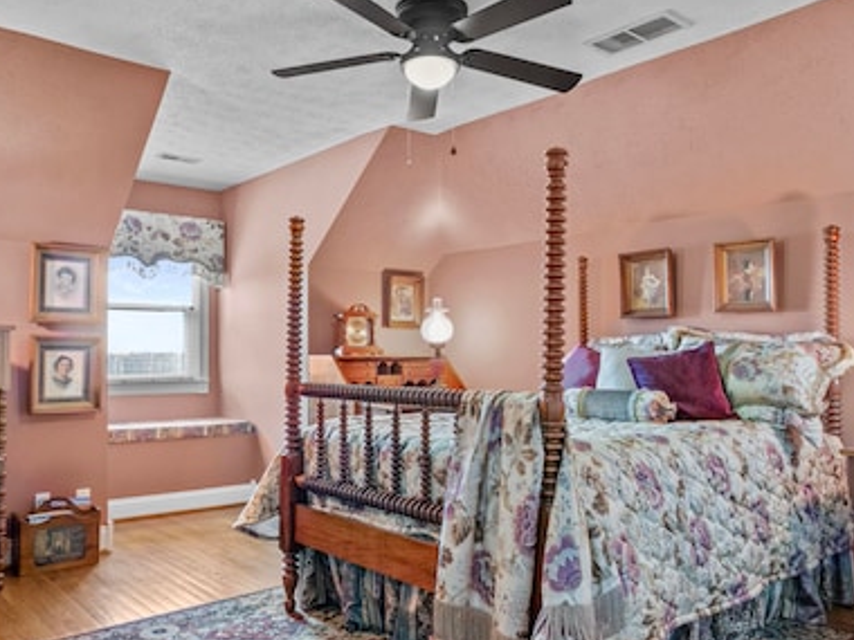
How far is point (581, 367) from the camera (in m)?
3.98
